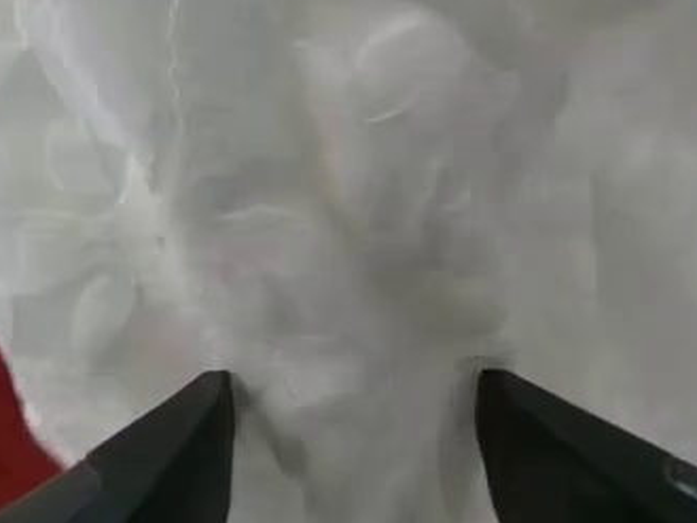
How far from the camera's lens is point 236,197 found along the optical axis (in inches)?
4.39

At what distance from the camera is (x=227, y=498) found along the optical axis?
3.85 inches

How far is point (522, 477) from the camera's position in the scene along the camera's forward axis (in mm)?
90

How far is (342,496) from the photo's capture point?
11.6 cm

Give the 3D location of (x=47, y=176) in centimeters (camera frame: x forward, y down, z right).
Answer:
(12.5, -1.6, -5.6)

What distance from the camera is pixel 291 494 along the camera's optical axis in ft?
0.380

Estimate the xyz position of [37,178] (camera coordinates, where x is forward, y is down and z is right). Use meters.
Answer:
(0.125, -0.016, -0.059)

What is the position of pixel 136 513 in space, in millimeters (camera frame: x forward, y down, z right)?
(61, 23, -20)

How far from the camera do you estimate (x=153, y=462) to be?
7.2cm

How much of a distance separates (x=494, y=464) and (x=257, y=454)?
0.039 metres

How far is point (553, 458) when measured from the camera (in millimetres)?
82

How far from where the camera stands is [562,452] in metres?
0.080

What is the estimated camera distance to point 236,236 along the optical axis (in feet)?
0.365
